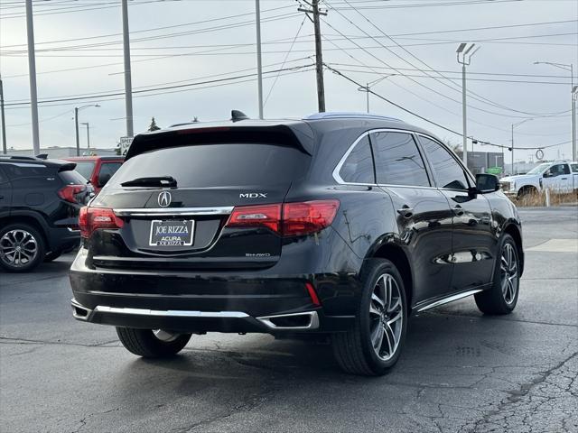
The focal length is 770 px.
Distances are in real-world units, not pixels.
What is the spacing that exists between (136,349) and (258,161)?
1966 millimetres

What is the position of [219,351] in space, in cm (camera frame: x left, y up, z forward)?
(56, -109, 619)

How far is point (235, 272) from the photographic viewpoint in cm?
462

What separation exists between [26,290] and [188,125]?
584cm

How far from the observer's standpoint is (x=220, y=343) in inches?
256

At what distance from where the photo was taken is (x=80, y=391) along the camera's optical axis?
17.2 feet

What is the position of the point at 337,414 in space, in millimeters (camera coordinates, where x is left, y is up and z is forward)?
(-281, -1155, 4473)

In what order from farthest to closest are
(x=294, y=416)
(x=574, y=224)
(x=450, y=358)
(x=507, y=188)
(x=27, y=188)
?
(x=507, y=188), (x=574, y=224), (x=27, y=188), (x=450, y=358), (x=294, y=416)

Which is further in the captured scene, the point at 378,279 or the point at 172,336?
the point at 172,336

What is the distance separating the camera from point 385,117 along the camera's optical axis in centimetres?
611

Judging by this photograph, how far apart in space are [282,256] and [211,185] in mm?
668

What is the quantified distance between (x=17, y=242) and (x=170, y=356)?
6983mm

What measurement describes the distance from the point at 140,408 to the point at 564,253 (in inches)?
404

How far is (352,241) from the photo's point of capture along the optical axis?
4879mm

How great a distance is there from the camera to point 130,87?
24875mm

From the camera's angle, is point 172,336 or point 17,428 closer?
point 17,428

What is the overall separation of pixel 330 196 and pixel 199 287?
3.25 feet

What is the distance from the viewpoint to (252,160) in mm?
4949

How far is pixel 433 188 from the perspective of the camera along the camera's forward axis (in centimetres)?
638

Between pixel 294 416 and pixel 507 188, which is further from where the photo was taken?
pixel 507 188

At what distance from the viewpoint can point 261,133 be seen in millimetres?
5062

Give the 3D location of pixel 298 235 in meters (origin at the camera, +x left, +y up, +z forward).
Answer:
(-0.06, -0.12, 4.63)

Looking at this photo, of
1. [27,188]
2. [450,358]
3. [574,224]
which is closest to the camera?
[450,358]
